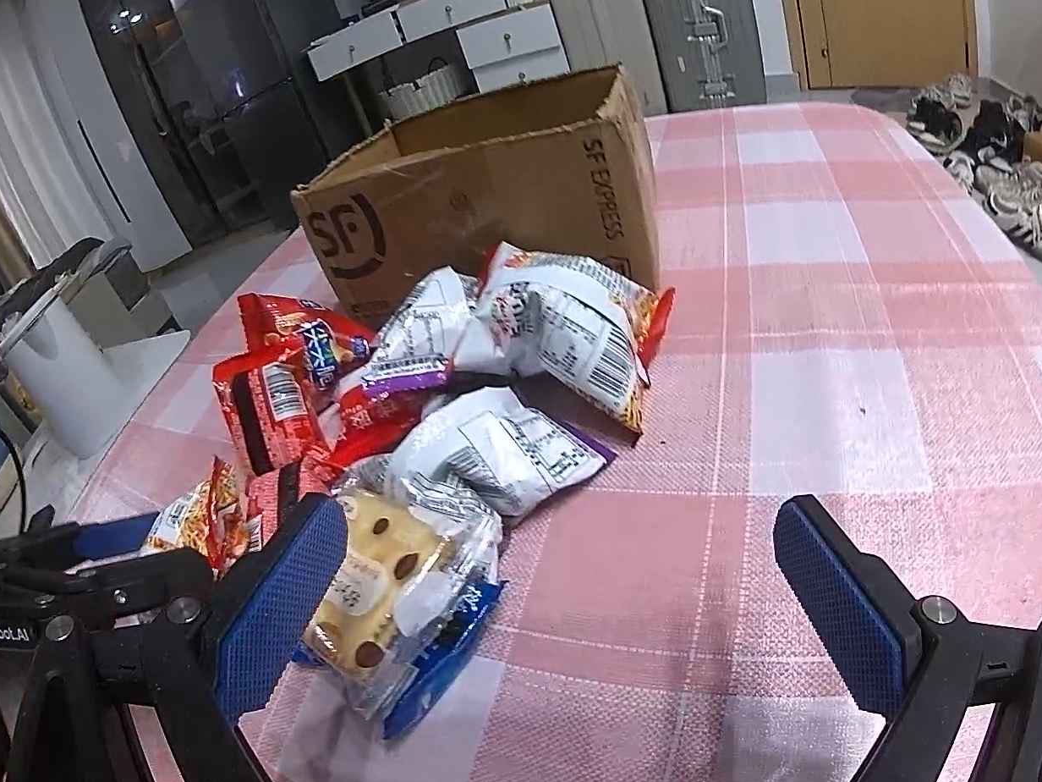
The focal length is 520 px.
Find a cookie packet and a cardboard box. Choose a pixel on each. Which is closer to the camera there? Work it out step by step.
Cookie packet: pixel (567, 317), depth ≈ 20.0 cm
Cardboard box: pixel (547, 165), depth ≈ 22.7 cm
Comparison: 20.0 < 22.7
Closer: cookie packet
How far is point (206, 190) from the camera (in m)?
2.27
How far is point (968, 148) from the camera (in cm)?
108.9
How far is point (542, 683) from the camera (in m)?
0.14
